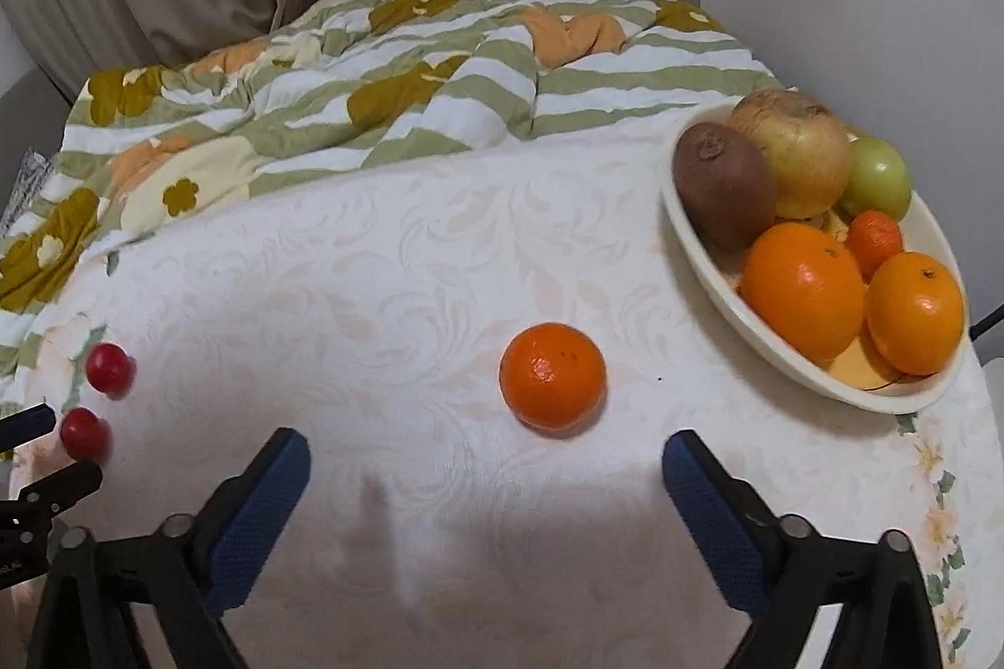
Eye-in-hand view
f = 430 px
Input: please estimate depth for the tomato near [119, 368]
Answer in centimeters. Just the number.
Output: 17.7
Input: need width of the small orange near [553, 372]
Answer in centimeters. Just the number.
Output: 3.6
Input: Depth of the bowl near [720, 283] from the viewer, in centimeters? Just the number.
Output: 13.9
